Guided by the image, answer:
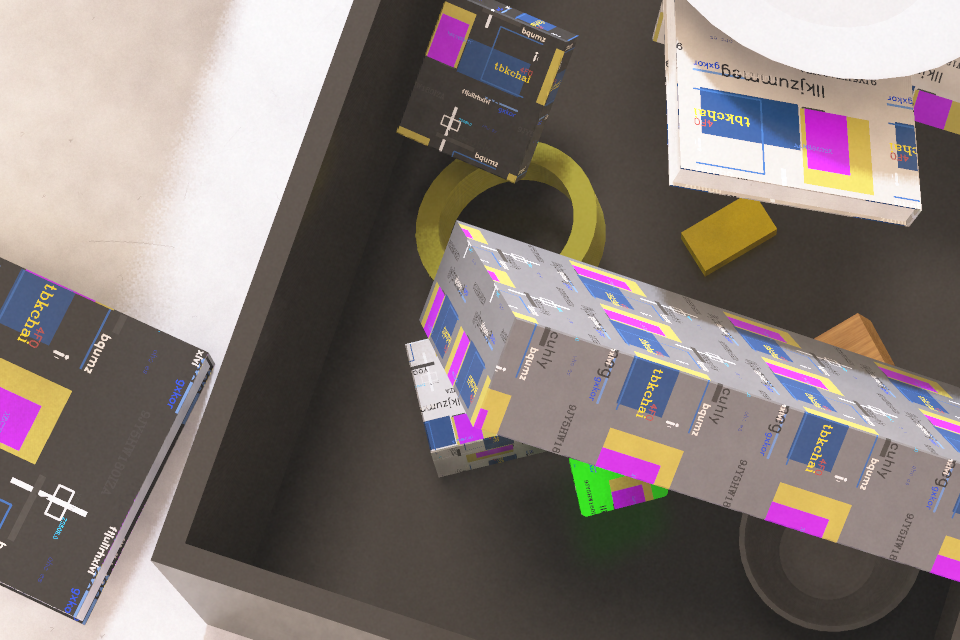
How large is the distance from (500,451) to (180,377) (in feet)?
0.607

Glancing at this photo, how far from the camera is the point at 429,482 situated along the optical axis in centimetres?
189.0

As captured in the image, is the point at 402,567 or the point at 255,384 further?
the point at 402,567

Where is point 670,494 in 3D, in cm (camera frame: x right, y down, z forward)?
(10.7, 9.8, 188.2)

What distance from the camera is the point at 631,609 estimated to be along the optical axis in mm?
1868

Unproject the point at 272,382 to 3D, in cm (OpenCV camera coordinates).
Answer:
(-10.9, 3.3, 176.7)

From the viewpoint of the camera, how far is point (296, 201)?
5.598ft

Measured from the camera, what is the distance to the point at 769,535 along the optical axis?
186.3 cm

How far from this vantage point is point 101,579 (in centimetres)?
188.3

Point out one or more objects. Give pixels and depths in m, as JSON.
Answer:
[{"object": "block", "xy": [728, 234], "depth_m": 1.901}]

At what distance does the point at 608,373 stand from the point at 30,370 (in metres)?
0.451

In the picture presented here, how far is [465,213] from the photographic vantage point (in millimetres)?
1926

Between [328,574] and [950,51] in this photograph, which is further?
[328,574]

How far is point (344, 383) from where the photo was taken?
6.253 ft

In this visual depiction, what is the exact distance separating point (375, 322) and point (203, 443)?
0.833 ft

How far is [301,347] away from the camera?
182.1cm

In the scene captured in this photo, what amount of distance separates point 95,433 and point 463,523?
0.695ft
